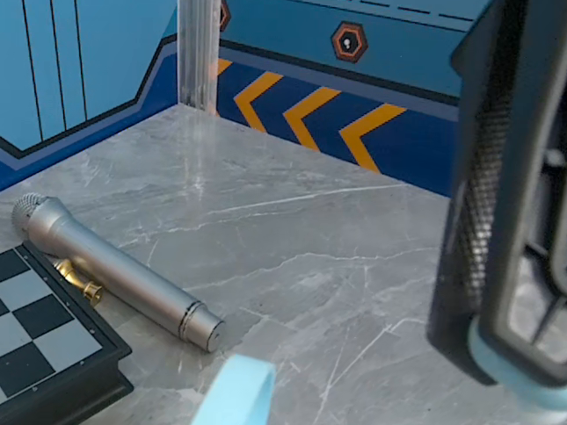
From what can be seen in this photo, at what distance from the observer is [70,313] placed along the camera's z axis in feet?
1.354

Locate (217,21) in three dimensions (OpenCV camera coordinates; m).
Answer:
(-0.099, -0.245, 0.823)

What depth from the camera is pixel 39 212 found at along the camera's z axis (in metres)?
0.502

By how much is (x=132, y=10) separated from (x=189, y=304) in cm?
43.8

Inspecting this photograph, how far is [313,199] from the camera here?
0.651 meters

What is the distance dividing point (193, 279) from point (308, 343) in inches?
4.52

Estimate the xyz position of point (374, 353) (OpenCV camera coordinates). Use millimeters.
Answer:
(63, 102, 477)

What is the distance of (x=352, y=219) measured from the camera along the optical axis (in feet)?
2.065

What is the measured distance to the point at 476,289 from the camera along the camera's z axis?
4.75 inches

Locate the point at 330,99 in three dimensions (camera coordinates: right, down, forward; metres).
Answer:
(0.048, -0.133, 0.790)

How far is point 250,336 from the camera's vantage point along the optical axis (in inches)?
18.58

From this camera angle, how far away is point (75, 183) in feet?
2.069

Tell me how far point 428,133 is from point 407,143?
0.028 m

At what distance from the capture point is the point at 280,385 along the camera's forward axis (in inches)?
17.18

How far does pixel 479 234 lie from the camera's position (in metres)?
0.128

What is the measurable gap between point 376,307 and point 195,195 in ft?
0.741

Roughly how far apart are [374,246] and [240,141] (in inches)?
9.35
